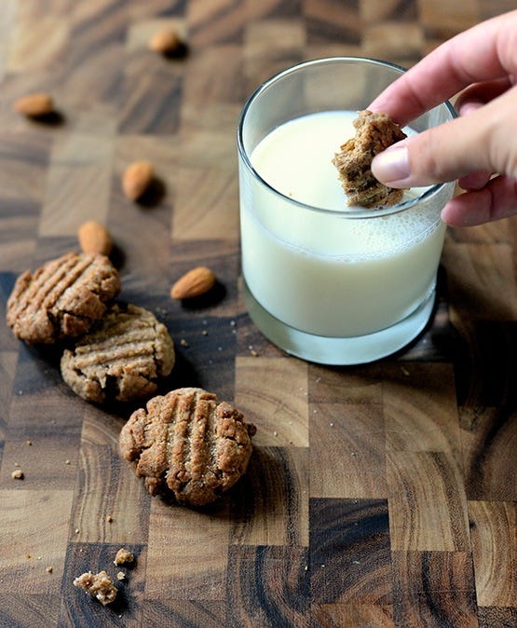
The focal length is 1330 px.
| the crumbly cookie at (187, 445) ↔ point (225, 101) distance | 0.18 m |
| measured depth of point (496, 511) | 0.48 m |
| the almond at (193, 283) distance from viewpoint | 0.53 m |
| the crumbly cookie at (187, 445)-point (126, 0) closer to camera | the crumbly cookie at (187, 445) |
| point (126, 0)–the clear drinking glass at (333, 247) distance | 0.22 m |
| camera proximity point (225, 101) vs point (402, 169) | point (402, 169) |
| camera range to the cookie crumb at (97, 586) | 0.47 m |
